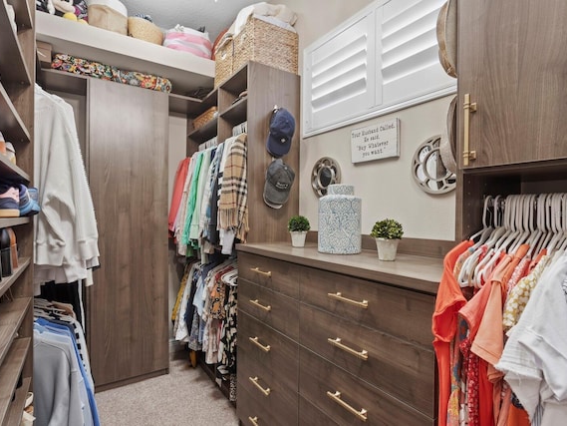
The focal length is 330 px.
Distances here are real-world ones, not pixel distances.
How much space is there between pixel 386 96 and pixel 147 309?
7.06ft

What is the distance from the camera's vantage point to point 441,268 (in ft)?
3.69

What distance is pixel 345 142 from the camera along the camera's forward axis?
188 cm

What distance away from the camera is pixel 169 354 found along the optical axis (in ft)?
9.27

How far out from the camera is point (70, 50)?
2196 millimetres

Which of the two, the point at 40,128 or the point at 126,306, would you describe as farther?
the point at 126,306

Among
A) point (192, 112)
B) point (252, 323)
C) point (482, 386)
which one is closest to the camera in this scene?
point (482, 386)

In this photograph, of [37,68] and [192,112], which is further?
[192,112]

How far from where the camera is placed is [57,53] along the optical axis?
7.33ft

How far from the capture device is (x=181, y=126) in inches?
120

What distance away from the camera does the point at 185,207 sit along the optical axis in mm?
2593

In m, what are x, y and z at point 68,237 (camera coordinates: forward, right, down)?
(1.41, -0.94, 0.11)

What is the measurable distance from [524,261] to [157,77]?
2647 mm

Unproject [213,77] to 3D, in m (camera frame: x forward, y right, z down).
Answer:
(2.62, -0.56, -1.08)

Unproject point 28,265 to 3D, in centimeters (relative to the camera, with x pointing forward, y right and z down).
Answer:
(130, -102, 21)

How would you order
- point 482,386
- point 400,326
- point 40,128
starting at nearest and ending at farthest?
1. point 482,386
2. point 400,326
3. point 40,128

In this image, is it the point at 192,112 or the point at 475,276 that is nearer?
the point at 475,276

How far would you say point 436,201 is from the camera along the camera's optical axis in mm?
1449

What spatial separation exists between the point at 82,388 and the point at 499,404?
4.70ft

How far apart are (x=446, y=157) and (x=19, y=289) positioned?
5.44ft

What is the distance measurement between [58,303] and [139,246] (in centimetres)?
74

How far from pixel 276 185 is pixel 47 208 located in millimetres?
1151

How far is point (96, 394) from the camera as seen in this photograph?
225cm
